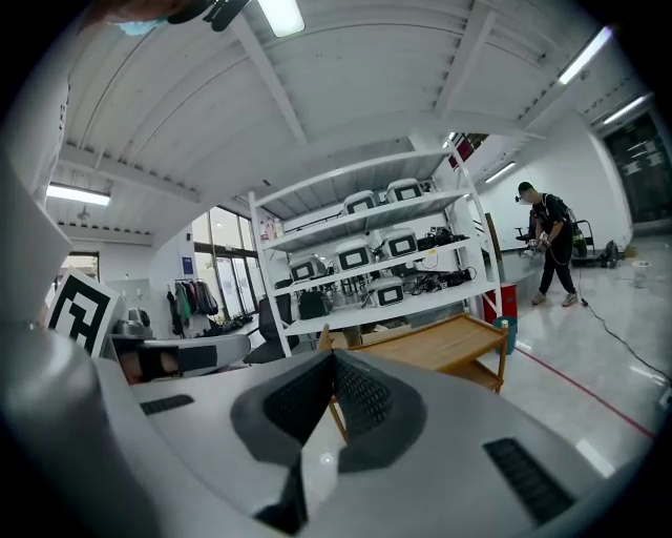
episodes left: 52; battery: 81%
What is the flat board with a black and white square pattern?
A fiducial marker
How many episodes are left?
52 episodes
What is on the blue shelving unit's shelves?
The shelving unit is white, not blue, and it holds several white and grey devices and some dark equipment.
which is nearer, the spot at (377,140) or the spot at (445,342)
The spot at (445,342)
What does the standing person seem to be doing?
Operating a handheld device while wearing a headset
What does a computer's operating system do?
It manages the hardware and lets other programs run.
